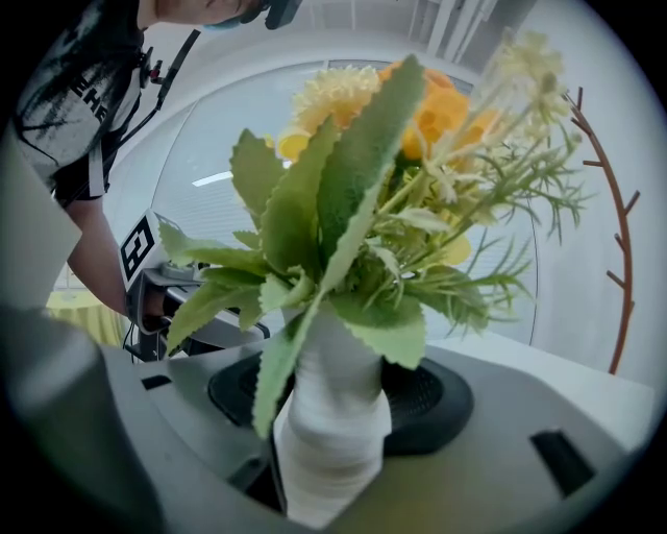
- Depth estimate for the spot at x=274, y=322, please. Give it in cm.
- Somewhere near 50.1 centimetres.
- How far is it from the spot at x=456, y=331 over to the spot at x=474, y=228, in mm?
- That's roughly 408 millimetres.
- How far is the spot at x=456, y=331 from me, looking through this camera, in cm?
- The spot at x=456, y=331 sits about 48.2 centimetres away.
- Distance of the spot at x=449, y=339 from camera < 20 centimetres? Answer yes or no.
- no
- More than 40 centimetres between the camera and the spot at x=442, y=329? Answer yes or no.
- yes
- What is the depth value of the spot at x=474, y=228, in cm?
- Looks like 50.2 centimetres.
